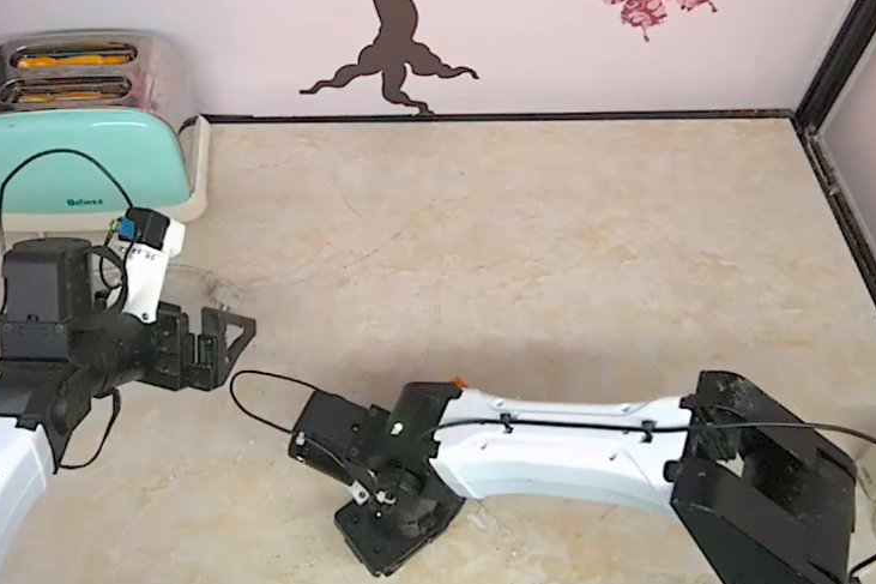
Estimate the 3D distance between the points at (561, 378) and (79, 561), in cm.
54.2
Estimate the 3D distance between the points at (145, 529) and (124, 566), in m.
0.039
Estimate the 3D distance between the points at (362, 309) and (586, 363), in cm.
26.6
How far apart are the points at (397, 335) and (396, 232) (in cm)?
14.9
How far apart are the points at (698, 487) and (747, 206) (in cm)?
75.9
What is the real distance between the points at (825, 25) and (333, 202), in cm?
71.0
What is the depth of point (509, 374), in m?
0.996
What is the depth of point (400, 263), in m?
1.088
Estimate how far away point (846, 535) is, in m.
0.495
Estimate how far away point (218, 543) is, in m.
0.868
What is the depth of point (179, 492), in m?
0.903
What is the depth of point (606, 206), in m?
1.138
